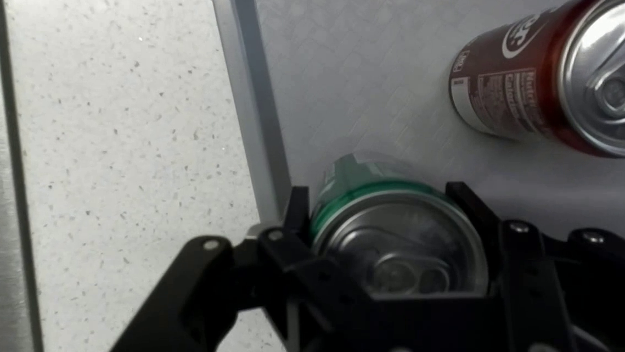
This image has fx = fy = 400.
the red can at <524, 73> to the surface at <555, 176> straight line (centimetres): 12.1
closer to viewer the surface at <244, 12> vs the red can at <524, 73>: red can at <524, 73>
the surface at <257, 18> depth (from camera) (centimetres): 21.9
the surface at <465, 78> depth from viewpoint (centimetres): 19.8
